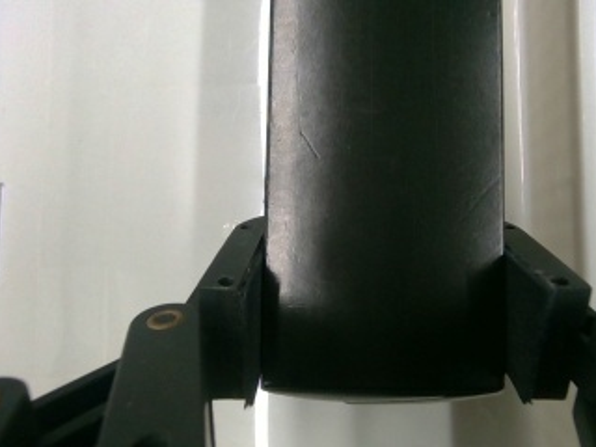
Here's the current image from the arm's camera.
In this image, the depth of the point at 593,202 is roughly 12.5 cm.
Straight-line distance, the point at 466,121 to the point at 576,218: 7.6 cm.
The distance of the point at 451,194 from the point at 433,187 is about 0.4 cm.
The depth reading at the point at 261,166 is 14.1 cm.
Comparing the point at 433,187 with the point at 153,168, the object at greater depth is the point at 153,168.
